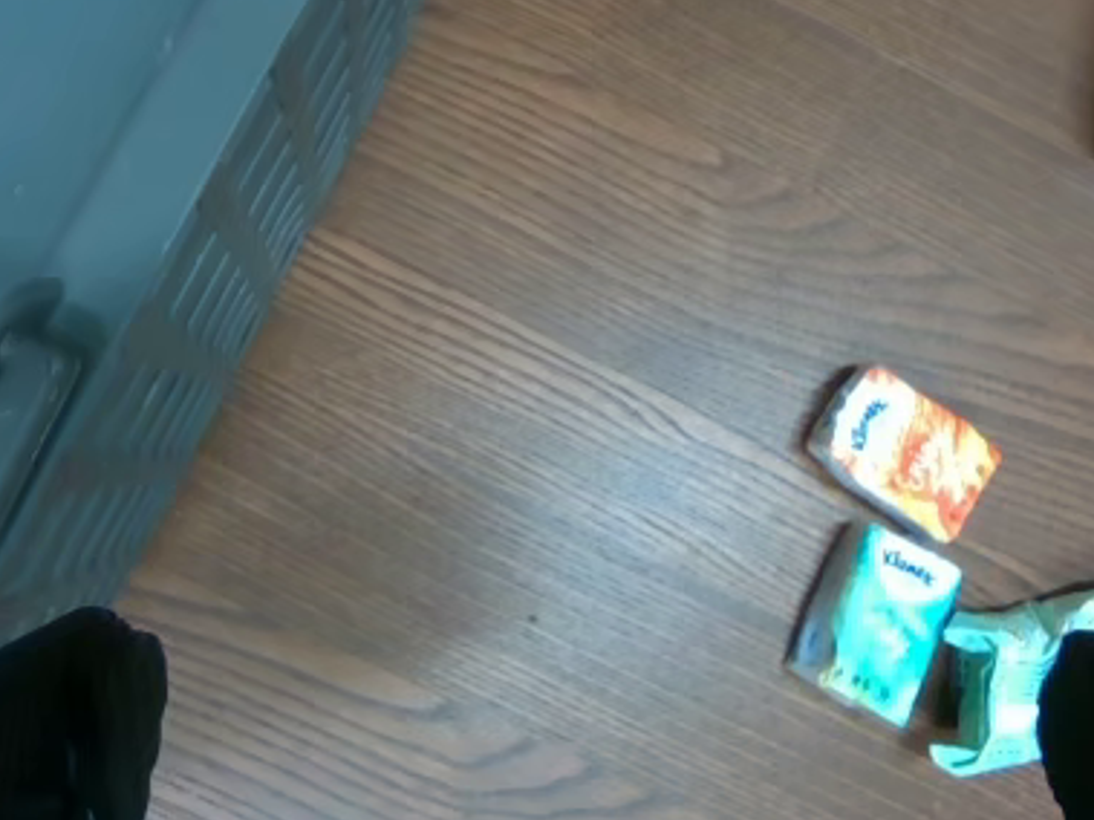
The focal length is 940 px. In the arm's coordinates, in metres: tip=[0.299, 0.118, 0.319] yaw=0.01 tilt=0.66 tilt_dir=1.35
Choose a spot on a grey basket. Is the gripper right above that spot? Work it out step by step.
Grey basket: at (36, 21)
Going straight down, the gripper lands at: (462, 544)
Error right in the image ≈ -0.188 m
Error up in the image ≈ 0.217 m
Image right, in the arm's axes = (cos(yaw), sin(yaw)) = (cos(0.01), sin(0.01)) = (1.000, 0.010)
Image up, in the arm's axes = (-sin(yaw), cos(yaw)) = (-0.010, 1.000)
Move = error right × image right + error up × image up = -0.188 × (1.000, 0.010) + 0.217 × (-0.010, 1.000) = (-0.190, 0.215) m
Target = tip + move = (0.299, 0.118) + (-0.190, 0.215) = (0.109, 0.333) m
Distance to move = √((-0.190)² + 0.215²) = 0.287 m
Lined up (within 0.02 m)? 0.287 ≥ 0.02, so no
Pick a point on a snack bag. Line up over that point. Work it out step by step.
Snack bag: at (910, 454)
Going straight down, the gripper lands at: (462, 544)
Error right in the image ≈ 0.197 m
Error up in the image ≈ 0.041 m
Image right, in the arm's axes = (cos(yaw), sin(yaw)) = (cos(0.01), sin(0.01)) = (1.000, 0.010)
Image up, in the arm's axes = (-sin(yaw), cos(yaw)) = (-0.010, 1.000)
Move = error right × image right + error up × image up = 0.197 × (1.000, 0.010) + 0.041 × (-0.010, 1.000) = (0.197, 0.043) m
Target = tip + move = (0.299, 0.118) + (0.197, 0.043) = (0.496, 0.161) m
Distance to move = √(0.197² + 0.043²) = 0.202 m
Already lined up (within 0.02 m)? 0.202 ≥ 0.02, so no
